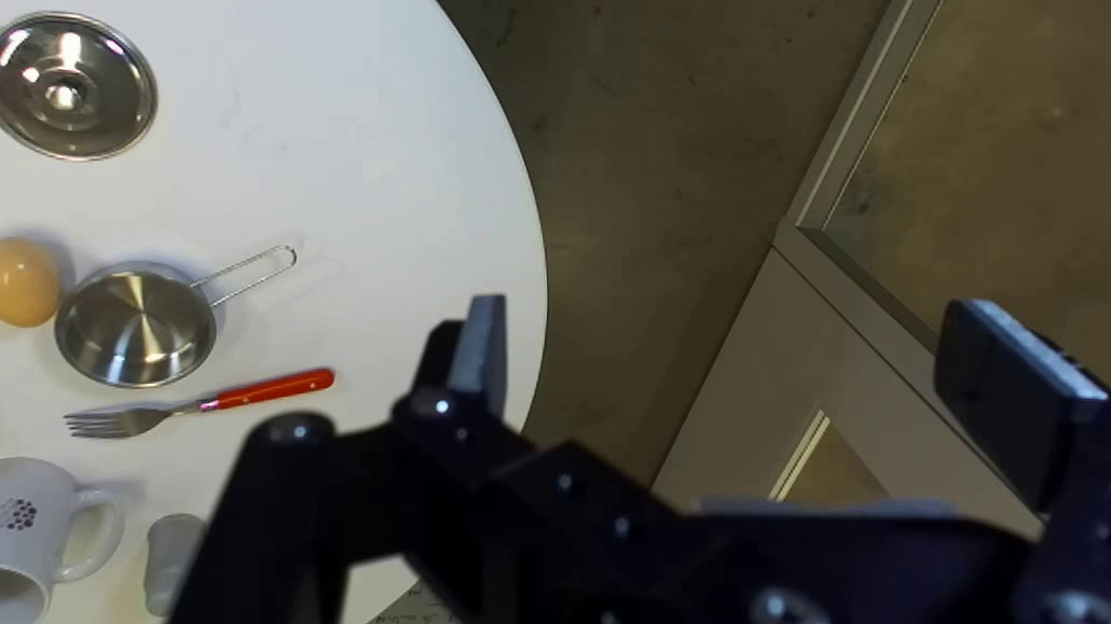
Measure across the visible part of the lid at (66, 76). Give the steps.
True size ~ 8.7 cm
Endpoints: (66, 13), (66, 158)
Size in the image = 158 - 13 = 145 px
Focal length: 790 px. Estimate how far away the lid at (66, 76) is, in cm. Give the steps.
Distance from the camera = focal length * true size / size in the image = 790 * 8.7 / 145 = 47.4 cm
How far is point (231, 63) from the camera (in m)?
0.481
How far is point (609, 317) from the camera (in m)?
1.471
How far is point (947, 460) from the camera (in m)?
1.025
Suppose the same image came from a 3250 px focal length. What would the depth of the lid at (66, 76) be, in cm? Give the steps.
Distance from the camera = focal length * true size / size in the image = 3250 * 8.7 / 145 = 195.0 cm
